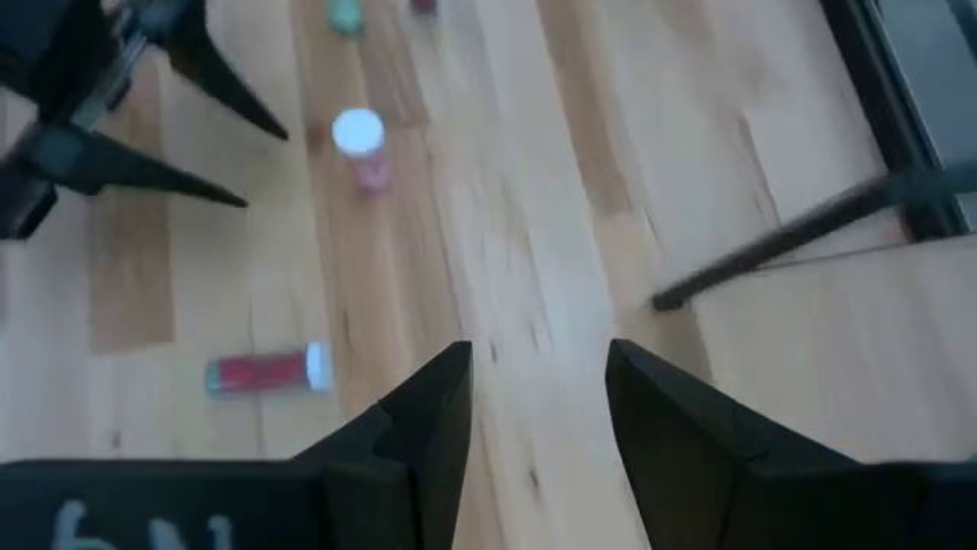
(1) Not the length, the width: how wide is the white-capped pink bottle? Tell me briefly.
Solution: The span of the white-capped pink bottle from edge to edge is 0.8 inches.
